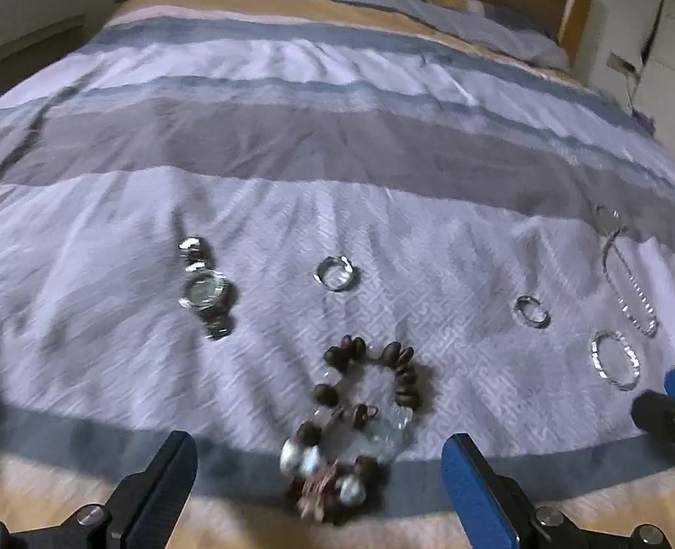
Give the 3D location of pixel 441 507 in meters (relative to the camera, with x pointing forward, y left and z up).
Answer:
(0.120, -0.040, -0.084)

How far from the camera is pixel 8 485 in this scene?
94 millimetres

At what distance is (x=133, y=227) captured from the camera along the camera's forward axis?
0.21m

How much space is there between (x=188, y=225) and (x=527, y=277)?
0.20 metres

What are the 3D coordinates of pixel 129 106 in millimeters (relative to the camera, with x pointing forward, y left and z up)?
(351, 219, 192)

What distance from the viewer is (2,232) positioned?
194 millimetres

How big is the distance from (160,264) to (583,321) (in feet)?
0.80

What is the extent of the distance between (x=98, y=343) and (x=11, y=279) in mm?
87

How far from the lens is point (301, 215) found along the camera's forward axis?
0.23 m

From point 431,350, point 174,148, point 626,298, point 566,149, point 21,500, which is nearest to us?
point 21,500

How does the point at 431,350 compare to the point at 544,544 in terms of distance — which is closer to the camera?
the point at 544,544

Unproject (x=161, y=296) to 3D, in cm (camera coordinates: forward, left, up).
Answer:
(17.5, 8.5, -0.9)

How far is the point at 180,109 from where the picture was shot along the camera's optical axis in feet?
1.12

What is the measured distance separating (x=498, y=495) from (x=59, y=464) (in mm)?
151

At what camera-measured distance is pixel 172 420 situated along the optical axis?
13.1 cm

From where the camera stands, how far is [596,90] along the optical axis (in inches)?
59.59

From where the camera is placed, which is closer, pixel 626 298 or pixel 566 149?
pixel 626 298

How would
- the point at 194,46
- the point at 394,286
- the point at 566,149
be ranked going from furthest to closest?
the point at 194,46 > the point at 566,149 > the point at 394,286

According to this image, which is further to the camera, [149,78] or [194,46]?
[194,46]

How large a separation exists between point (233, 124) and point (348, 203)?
6.11 inches

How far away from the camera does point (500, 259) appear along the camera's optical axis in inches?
8.81

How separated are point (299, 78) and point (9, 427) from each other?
0.47 metres

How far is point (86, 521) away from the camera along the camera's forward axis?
0.06 meters
